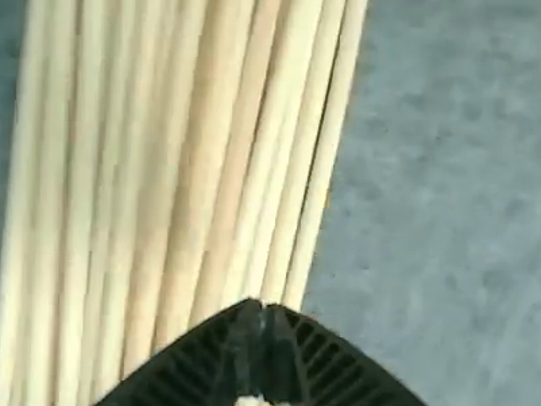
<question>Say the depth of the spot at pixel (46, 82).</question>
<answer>15.7 centimetres</answer>
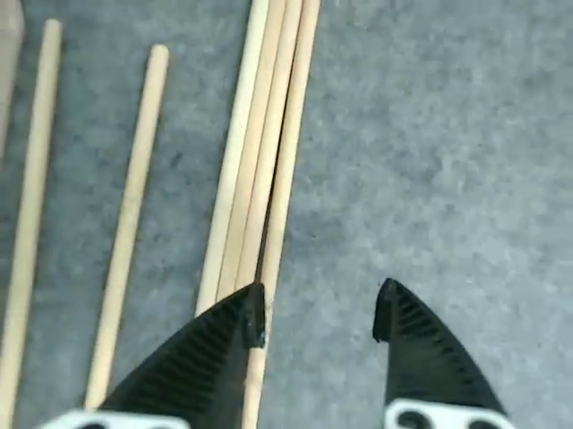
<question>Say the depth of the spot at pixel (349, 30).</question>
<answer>14.8 centimetres</answer>
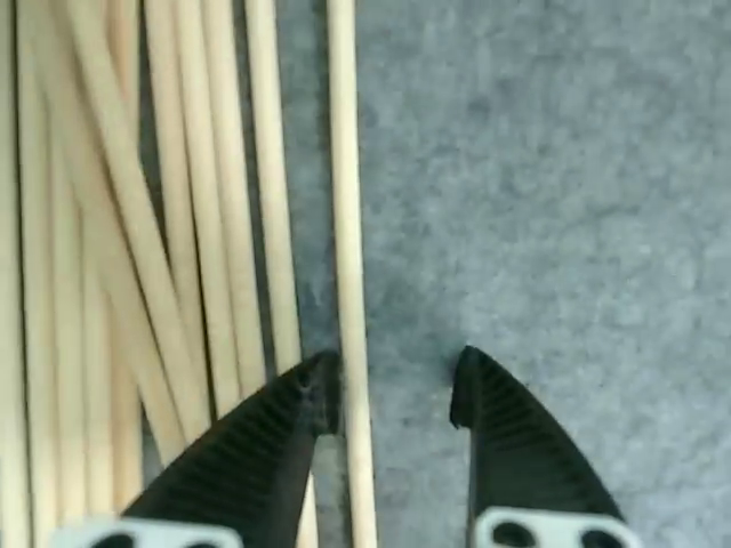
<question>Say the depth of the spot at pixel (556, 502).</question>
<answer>8.2 centimetres</answer>
